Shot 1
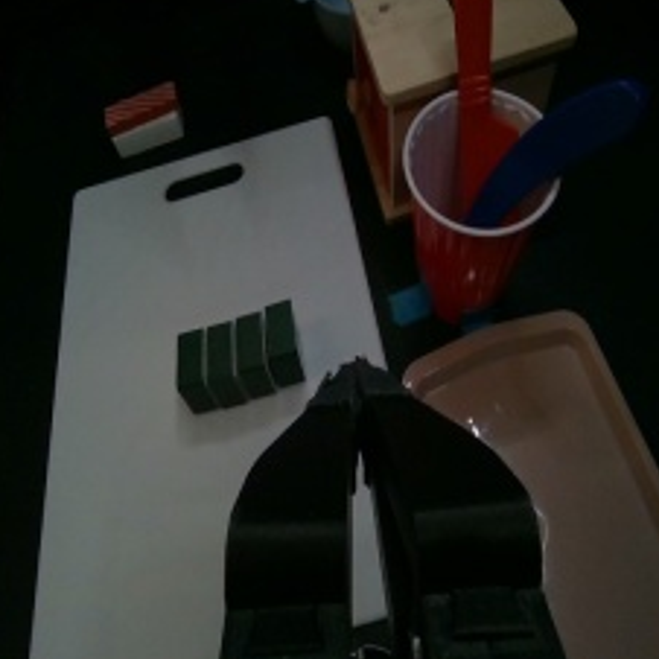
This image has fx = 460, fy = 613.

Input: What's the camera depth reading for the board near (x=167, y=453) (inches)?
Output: 14.0 inches
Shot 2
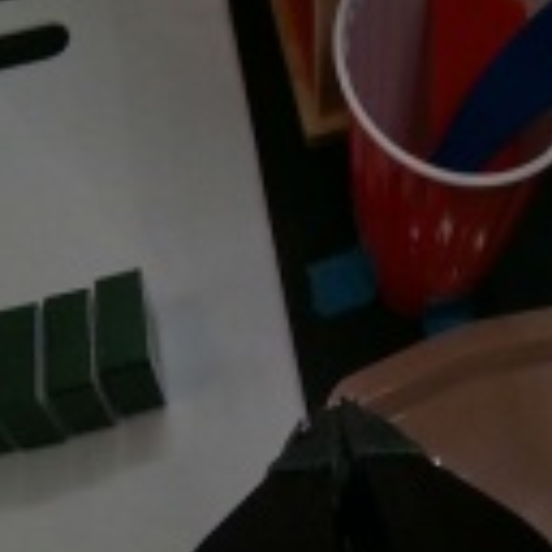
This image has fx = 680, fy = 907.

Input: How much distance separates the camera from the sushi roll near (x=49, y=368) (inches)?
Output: 11.6 inches
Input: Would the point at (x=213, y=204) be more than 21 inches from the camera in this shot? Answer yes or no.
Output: no
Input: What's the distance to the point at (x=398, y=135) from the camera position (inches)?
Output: 13.2 inches
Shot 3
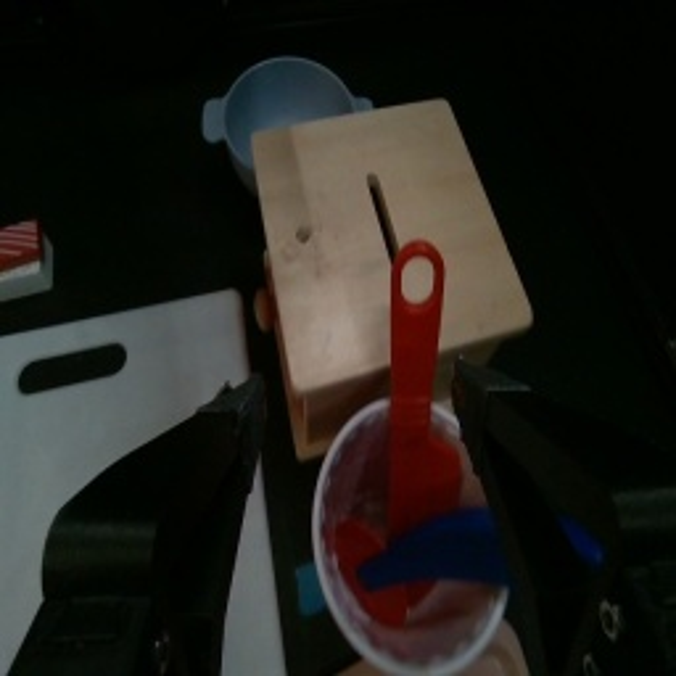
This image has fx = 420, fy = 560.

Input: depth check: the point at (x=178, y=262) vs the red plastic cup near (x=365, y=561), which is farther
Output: the point at (x=178, y=262)
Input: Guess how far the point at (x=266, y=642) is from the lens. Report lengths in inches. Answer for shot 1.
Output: 2.7 inches
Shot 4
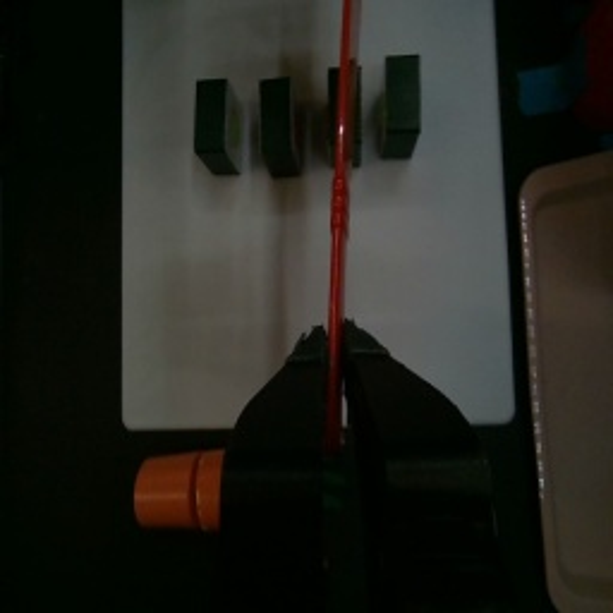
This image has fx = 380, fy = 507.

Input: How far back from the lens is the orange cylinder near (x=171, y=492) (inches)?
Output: 9.4 inches
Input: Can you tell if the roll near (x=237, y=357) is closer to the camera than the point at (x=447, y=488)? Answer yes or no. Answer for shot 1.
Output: no
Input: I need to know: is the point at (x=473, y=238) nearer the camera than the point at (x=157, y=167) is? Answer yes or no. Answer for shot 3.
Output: yes
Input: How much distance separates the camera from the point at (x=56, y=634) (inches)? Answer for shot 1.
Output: 12.3 inches
